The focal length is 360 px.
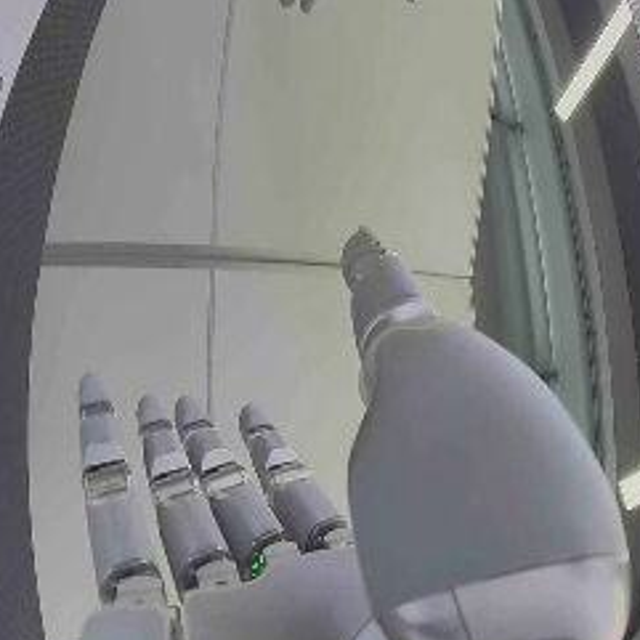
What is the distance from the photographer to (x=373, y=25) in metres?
1.080

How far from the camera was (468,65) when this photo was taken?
1.167m

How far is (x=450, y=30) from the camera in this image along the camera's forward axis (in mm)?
1136

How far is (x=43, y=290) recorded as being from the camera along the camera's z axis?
0.871 metres

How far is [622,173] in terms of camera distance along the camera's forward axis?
162.3 centimetres

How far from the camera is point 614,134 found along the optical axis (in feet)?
5.417

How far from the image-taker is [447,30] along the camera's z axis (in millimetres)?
1134

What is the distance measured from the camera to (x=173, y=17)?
981 mm
